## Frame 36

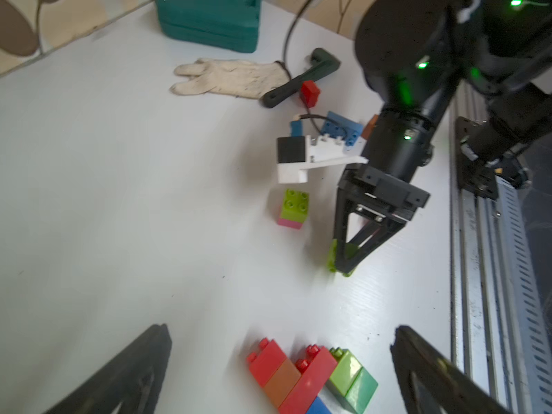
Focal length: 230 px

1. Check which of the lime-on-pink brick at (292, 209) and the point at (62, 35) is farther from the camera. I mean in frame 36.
the point at (62, 35)
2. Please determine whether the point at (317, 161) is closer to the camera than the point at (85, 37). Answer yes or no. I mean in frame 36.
yes
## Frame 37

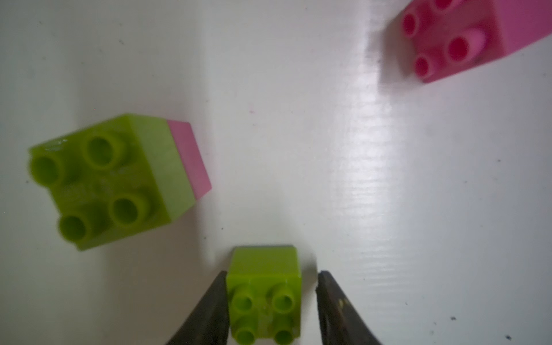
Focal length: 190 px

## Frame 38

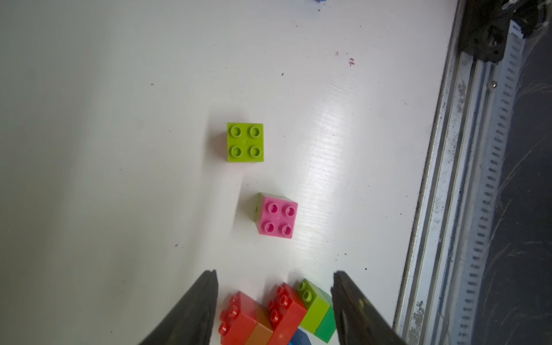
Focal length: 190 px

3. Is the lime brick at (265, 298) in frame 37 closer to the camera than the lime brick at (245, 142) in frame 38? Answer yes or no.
yes
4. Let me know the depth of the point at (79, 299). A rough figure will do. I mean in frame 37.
106 mm
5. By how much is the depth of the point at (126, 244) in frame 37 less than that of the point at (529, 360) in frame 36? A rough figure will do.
175 mm
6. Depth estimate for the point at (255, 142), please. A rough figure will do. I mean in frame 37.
92 mm
